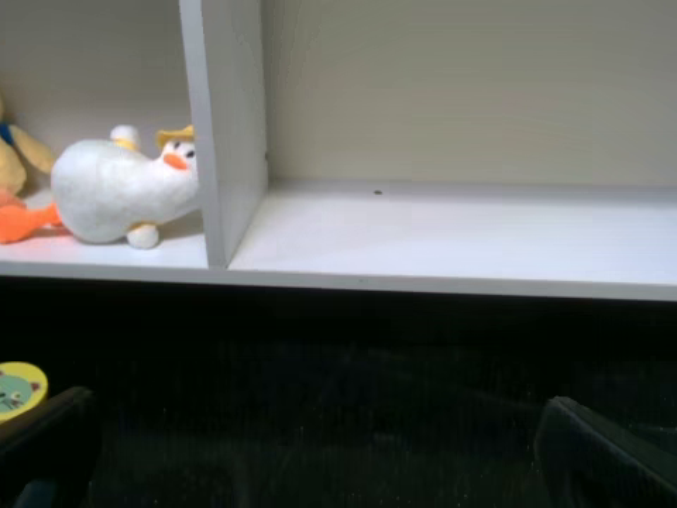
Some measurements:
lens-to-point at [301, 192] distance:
43.7 cm
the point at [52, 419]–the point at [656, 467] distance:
9.7 cm
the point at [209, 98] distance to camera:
27.4 cm
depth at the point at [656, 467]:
7.0 cm
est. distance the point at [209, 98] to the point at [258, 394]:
20.7 cm
